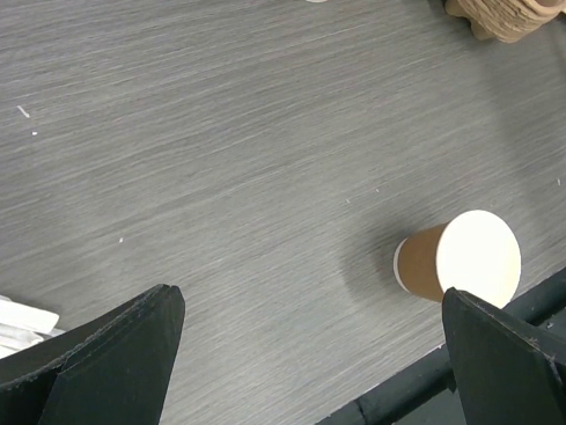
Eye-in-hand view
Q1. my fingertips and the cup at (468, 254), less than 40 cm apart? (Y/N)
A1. Y

